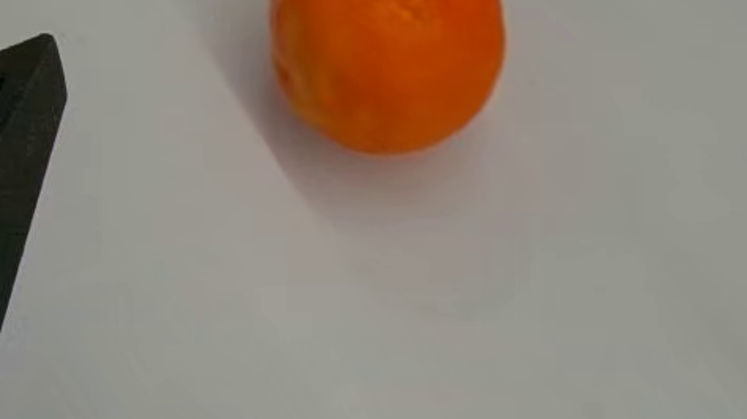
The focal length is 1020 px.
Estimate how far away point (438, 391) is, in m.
0.322
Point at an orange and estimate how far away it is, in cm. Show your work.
Position in the image: (386, 0)
Edges: (271, 45), (501, 19)
Size in pixels = √((501 - 271)² + (45 - 19)²) = 231 px
Real size ≈ 7.4 cm
Depth = focal length × real size / size in pixels = 1020 × 7.4 / 231 = 32.7 cm
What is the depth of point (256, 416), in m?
0.309
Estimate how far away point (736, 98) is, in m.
0.400
